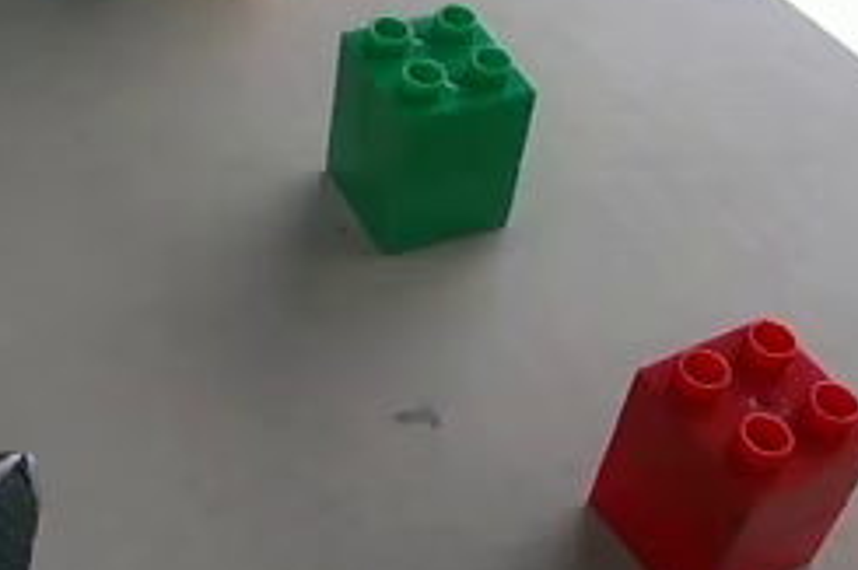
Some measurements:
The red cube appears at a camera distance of 21.4 centimeters.
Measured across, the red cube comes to 4.6 centimeters.
